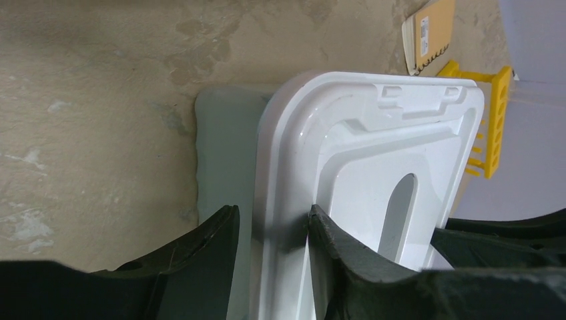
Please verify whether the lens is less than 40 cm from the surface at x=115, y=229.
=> yes
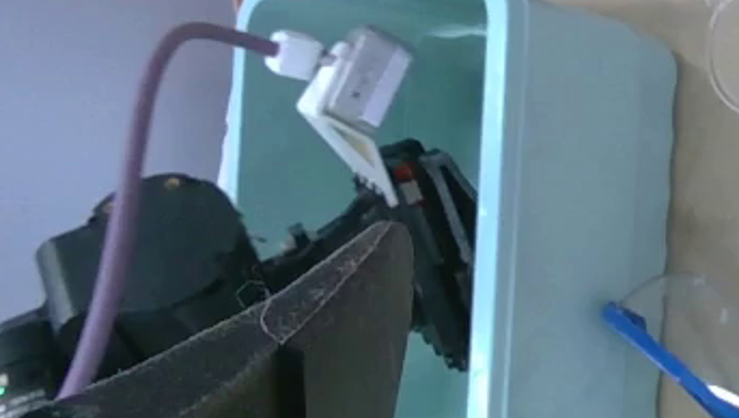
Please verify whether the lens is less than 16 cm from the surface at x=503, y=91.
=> no
